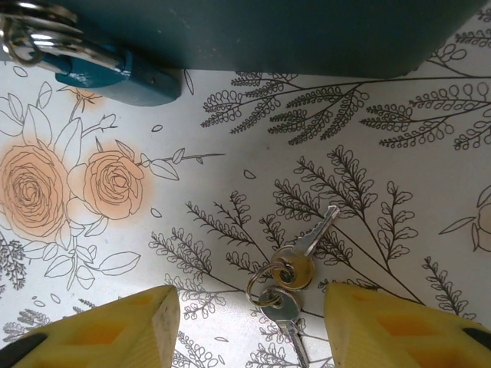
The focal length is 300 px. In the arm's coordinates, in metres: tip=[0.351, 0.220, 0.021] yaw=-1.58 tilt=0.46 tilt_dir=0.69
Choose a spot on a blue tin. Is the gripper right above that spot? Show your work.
Blue tin: at (307, 31)
Spot straight below the gripper: (257, 288)
Offset right in the image ≈ 0.020 m
Offset up in the image ≈ 0.068 m
Image right, in the arm's axes = (cos(yaw), sin(yaw)) = (cos(-1.58), sin(-1.58)) = (-0.009, -1.000)
Image up, in the arm's axes = (-sin(yaw), cos(yaw)) = (1.000, -0.009)
Move = offset right × image right + offset up × image up = 0.020 × (-0.009, -1.000) + 0.068 × (1.000, -0.009) = (0.068, -0.021) m
Goal = tip + move = (0.351, 0.220) + (0.068, -0.021) = (0.419, 0.199) m
Distance to move = √(0.068² + (-0.021)²) = 0.071 m
Lined up (within 0.02 m)? 0.071 ≥ 0.02, so no
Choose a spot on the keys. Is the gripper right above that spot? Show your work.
Keys: at (291, 274)
Spot straight below the gripper: (257, 288)
Offset right in the image ≈ 0.012 m
Offset up in the image ≈ 0.007 m
Image right, in the arm's axes = (cos(yaw), sin(yaw)) = (cos(-1.58), sin(-1.58)) = (-0.009, -1.000)
Image up, in the arm's axes = (-sin(yaw), cos(yaw)) = (1.000, -0.009)
Move = offset right × image right + offset up × image up = 0.012 × (-0.009, -1.000) + 0.007 × (1.000, -0.009) = (0.007, -0.012) m
Goal = tip + move = (0.351, 0.220) + (0.007, -0.012) = (0.358, 0.208) m
Distance to move = √(0.007² + (-0.012)²) = 0.014 m
Lined up (within 0.02 m)? 0.014 < 0.02, so yes
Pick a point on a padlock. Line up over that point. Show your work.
Padlock: at (116, 73)
Spot straight below the gripper: (257, 288)
Offset right in the image ≈ -0.028 m
Offset up in the image ≈ 0.066 m
Image right, in the arm's axes = (cos(yaw), sin(yaw)) = (cos(-1.58), sin(-1.58)) = (-0.009, -1.000)
Image up, in the arm's axes = (-sin(yaw), cos(yaw)) = (1.000, -0.009)
Move = offset right × image right + offset up × image up = -0.028 × (-0.009, -1.000) + 0.066 × (1.000, -0.009) = (0.066, 0.027) m
Goal = tip + move = (0.351, 0.220) + (0.066, 0.027) = (0.417, 0.247) m
Distance to move = √(0.066² + 0.027²) = 0.071 m
Lined up before the move (within 0.02 m)? 0.071 ≥ 0.02, so no
